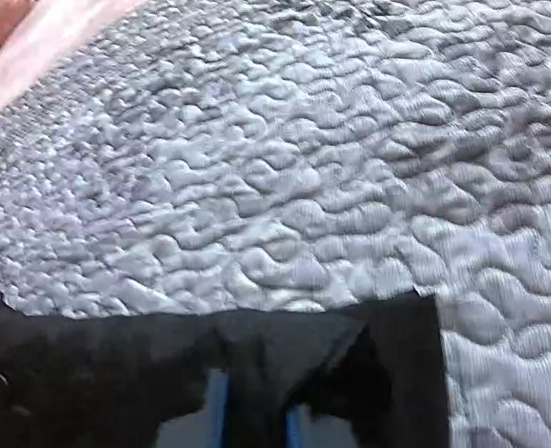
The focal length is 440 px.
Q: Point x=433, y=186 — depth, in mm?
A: Roughly 229 mm.
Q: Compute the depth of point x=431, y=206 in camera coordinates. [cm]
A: Maybe 22.5 cm.
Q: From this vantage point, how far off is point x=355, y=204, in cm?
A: The camera is 24.6 cm from point x=355, y=204.
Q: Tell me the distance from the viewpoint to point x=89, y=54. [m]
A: I'd say 0.581 m.
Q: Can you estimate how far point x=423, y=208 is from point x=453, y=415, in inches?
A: Around 4.2 in.
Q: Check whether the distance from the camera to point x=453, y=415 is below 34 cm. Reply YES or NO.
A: YES.
